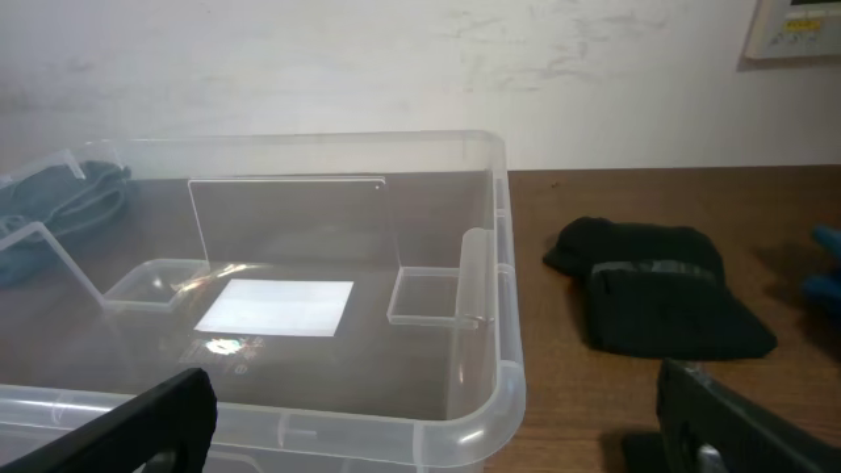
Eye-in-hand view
The estimated depth of the container at (284, 262) from the camera is 432 mm.
The range from the camera to the black garment at (664, 310) is 314 mm.
To center on the black garment at (664, 310), the arm must translate right.
To reach the container at (284, 262), the hand has to go left.
